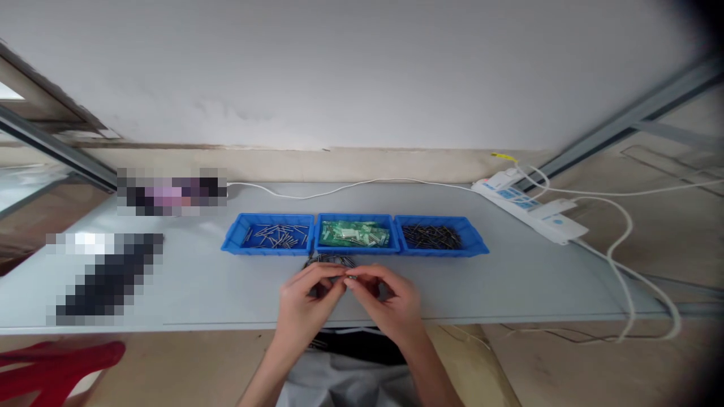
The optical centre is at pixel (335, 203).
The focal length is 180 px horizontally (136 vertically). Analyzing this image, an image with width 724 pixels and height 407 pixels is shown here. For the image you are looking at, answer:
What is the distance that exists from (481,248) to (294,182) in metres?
0.461

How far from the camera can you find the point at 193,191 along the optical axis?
0.396 meters

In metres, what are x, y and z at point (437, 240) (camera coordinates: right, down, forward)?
(0.207, 0.099, 0.357)

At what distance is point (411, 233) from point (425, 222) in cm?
4.2

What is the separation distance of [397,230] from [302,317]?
8.77 inches

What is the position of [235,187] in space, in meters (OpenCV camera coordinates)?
(-0.242, -0.050, 0.430)

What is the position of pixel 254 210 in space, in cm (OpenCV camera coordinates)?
(-21.0, 2.6, 45.9)

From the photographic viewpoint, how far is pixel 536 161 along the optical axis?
16.73 inches

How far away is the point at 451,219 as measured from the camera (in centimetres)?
36.2

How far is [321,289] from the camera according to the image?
0.272 meters

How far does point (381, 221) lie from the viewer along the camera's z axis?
1.196 ft

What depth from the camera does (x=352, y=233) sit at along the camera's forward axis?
328 mm

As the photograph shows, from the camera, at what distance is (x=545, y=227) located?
38.6 cm

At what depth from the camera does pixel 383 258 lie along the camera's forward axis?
0.338 metres

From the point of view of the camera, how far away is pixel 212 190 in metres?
0.431

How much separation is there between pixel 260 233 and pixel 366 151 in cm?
33.2

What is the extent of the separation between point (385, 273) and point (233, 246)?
10.30 inches

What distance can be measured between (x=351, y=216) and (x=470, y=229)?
22.6cm
